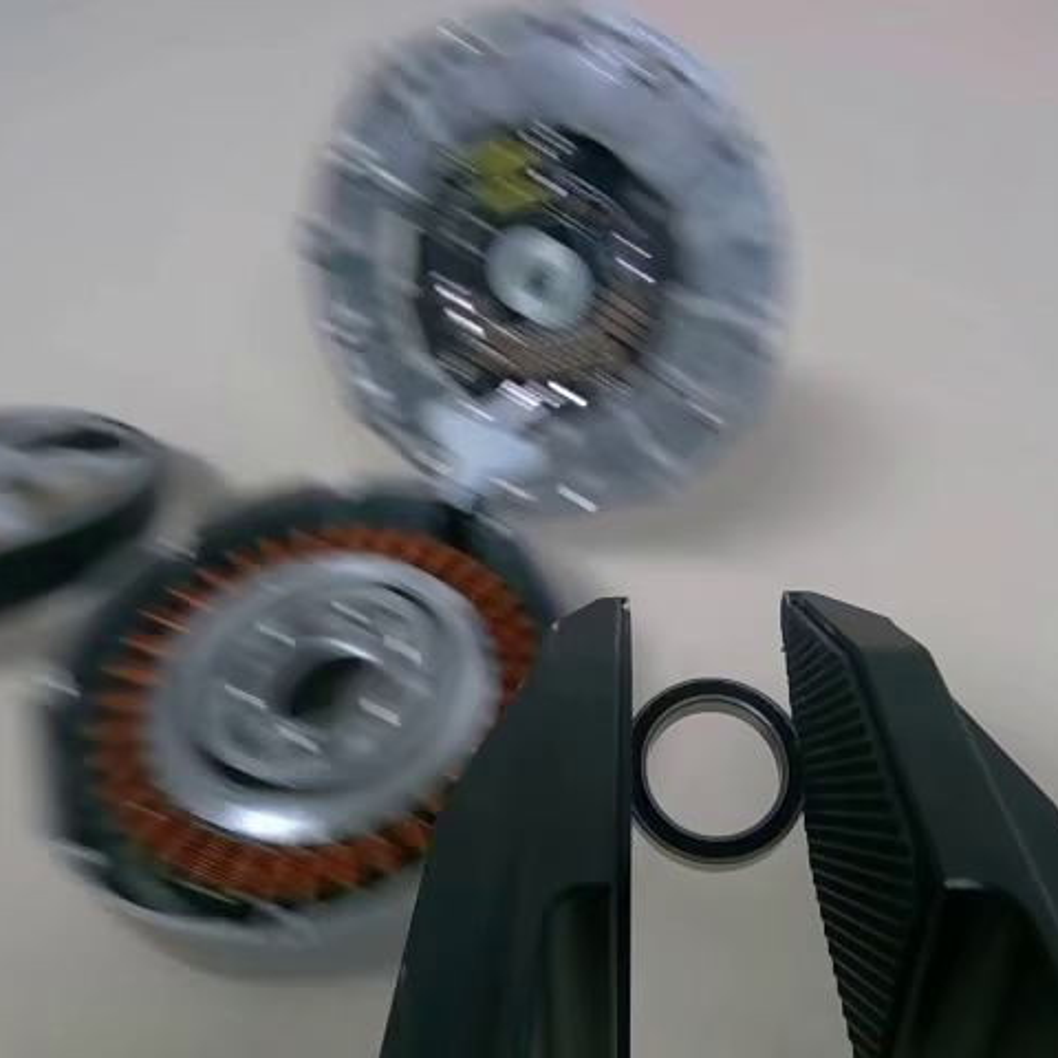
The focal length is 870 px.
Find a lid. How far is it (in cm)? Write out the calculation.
Position in the image: (547, 247)
Endpoints: (316, 260), (779, 260)
Apparent span = 779 − 316 = 463 px
Real span ≈ 8.9 cm
Depth = focal length × real span ÷ apparent span = 870 × 8.9 ÷ 463 = 16.7 cm
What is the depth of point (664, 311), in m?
0.159
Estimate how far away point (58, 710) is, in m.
0.145
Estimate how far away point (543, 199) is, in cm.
15.9
